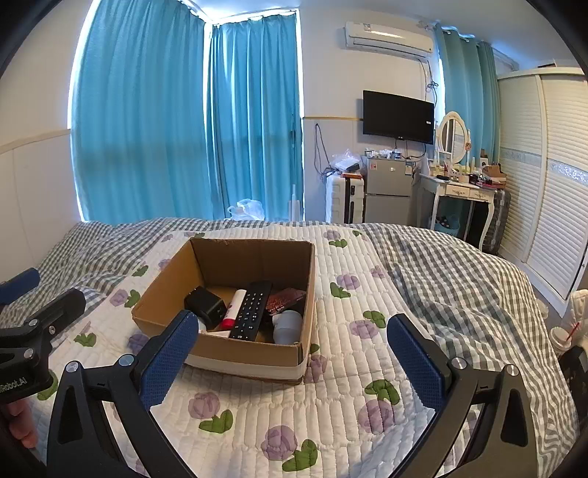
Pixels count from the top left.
Point to a black remote, then give the depth in m. -> (252, 311), 0.32 m
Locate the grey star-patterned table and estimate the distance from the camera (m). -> The camera can't see the grey star-patterned table from here.
Checking: how far is point (307, 179) from the open cardboard box at (235, 355)? -> Somewhere around 2.07 m.
Find the dressing table. Give the pixel, then the depth in m. -> (463, 191), 1.51 m
At which pixel can you see the white floral quilt, and how far away, in m? -> (331, 405), 0.22 m
